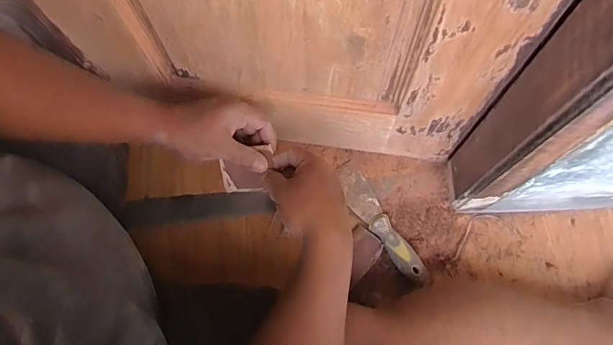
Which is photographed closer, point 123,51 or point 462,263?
point 123,51

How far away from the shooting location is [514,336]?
506 millimetres

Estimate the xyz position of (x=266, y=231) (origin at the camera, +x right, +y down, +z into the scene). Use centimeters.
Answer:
(-5.9, 8.8, 65.1)

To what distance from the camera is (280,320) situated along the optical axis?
1.404 feet

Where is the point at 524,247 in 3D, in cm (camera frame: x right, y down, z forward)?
(31.2, 10.8, 63.1)

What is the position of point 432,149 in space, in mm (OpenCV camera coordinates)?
(176, -33, 620)

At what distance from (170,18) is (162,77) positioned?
10.8cm

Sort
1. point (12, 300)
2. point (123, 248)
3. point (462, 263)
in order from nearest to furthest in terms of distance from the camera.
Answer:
point (12, 300), point (123, 248), point (462, 263)

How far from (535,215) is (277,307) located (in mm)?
429

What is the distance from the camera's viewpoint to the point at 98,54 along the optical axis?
51.4 cm

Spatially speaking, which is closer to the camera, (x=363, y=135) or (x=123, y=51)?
(x=123, y=51)

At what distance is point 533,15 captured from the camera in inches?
13.90

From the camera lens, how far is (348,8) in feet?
1.26

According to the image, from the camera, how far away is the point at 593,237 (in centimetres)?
64.5

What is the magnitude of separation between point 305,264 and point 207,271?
229 millimetres

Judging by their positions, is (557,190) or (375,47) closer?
(375,47)

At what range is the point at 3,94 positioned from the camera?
0.40 meters

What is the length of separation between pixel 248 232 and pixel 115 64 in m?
0.29

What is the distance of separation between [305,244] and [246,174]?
0.424ft

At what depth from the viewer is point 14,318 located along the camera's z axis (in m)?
0.24

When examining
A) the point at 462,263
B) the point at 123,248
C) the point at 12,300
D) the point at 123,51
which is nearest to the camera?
the point at 12,300

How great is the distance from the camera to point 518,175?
1.630ft

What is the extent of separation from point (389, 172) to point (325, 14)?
12.24 inches
